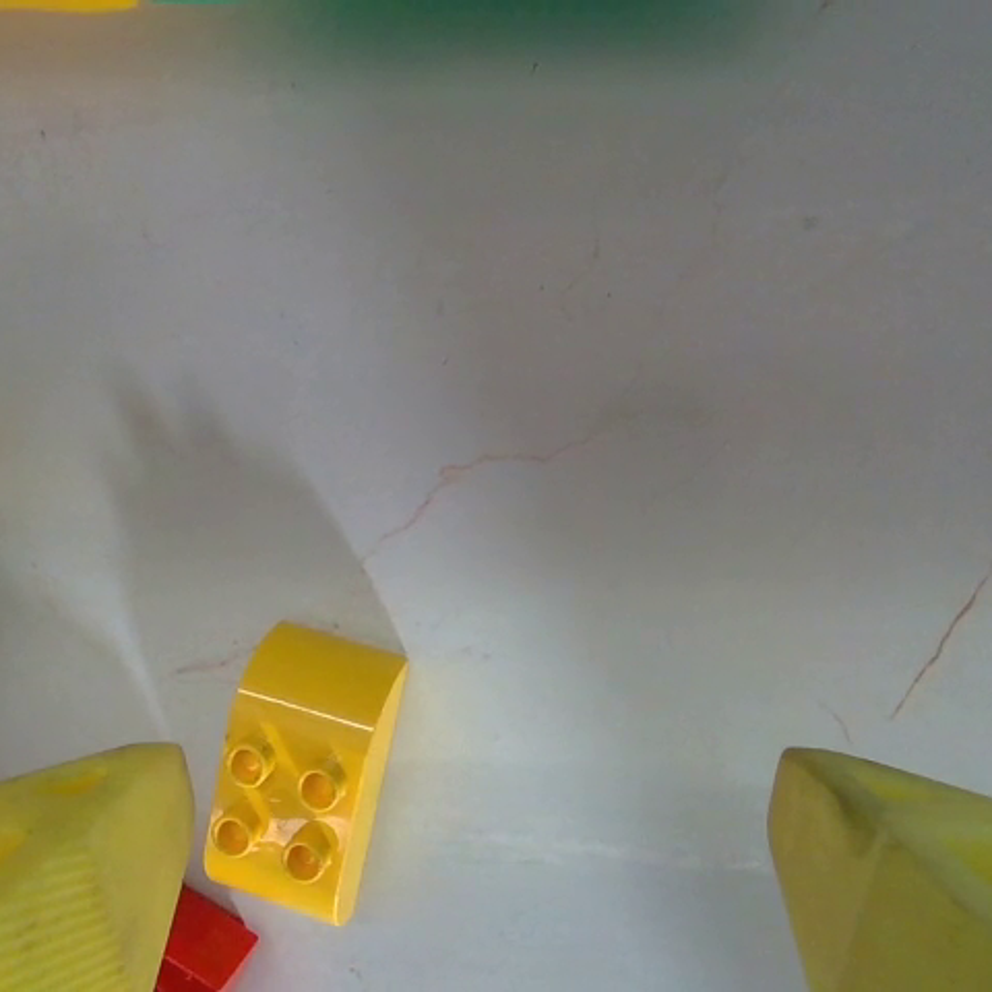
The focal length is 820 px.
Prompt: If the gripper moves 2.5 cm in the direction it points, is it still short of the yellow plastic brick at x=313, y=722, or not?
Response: Yep.

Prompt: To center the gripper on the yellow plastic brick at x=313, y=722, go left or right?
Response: Left.

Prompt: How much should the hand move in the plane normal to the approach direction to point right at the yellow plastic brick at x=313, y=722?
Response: Left 3.4 cm, down 4.4 cm.

